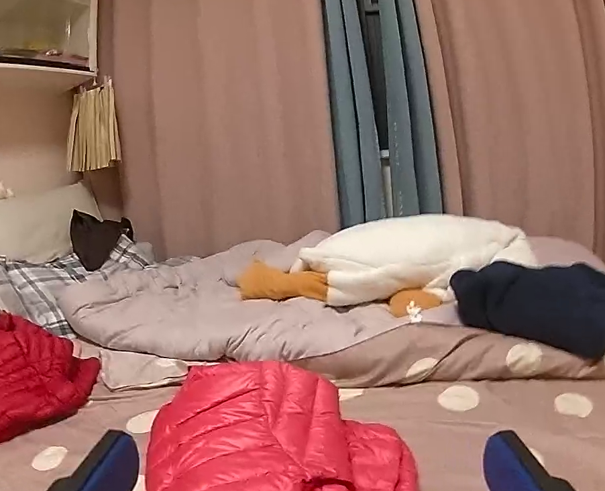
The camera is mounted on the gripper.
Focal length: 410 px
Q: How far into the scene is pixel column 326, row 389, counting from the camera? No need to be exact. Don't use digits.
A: Forty-six centimetres.
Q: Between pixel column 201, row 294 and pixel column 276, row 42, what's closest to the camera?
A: Pixel column 201, row 294.
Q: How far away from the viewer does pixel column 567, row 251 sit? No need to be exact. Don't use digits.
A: One hundred eight centimetres.
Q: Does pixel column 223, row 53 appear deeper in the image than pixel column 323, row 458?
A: Yes.
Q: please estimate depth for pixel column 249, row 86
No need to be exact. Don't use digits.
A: One hundred fifty-four centimetres.
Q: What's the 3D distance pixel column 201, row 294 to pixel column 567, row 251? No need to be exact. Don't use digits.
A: One hundred eleven centimetres.
